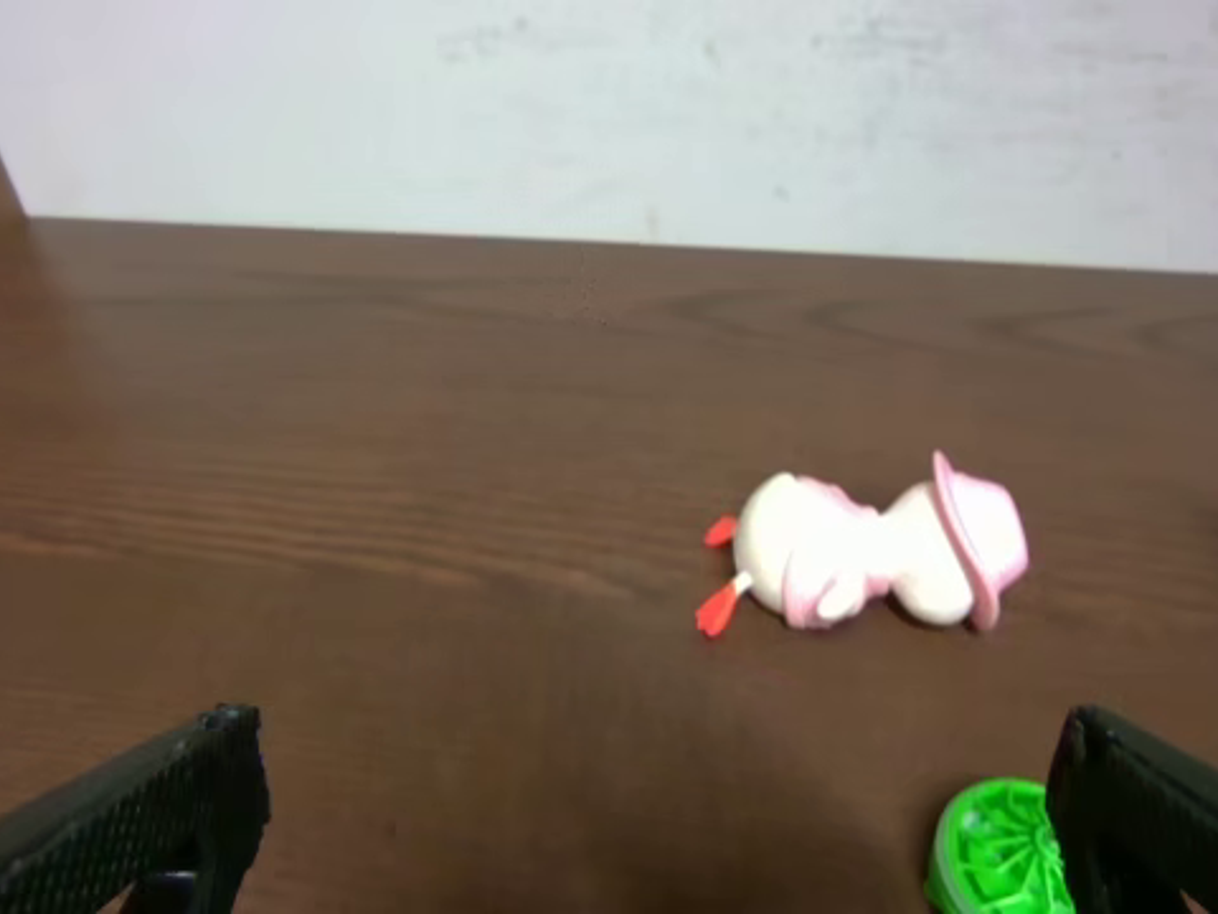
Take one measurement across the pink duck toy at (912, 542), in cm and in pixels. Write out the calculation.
Actual size ≈ 10.4 cm
Edges: (735, 546), (1024, 540)
Size in the image = √((1024 - 735)² + (546 - 540)²) = 289 px
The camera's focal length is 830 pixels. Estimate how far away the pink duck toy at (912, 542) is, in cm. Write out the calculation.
Distance = focal length × actual size / size in the image = 830 × 10.4 / 289 = 29.9 cm
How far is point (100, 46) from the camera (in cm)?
55.4
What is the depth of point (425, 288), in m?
0.543
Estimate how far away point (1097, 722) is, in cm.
8.4
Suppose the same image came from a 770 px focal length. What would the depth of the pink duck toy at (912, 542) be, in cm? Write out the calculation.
Distance = focal length × actual size / size in the image = 770 × 10.4 / 289 = 27.7 cm
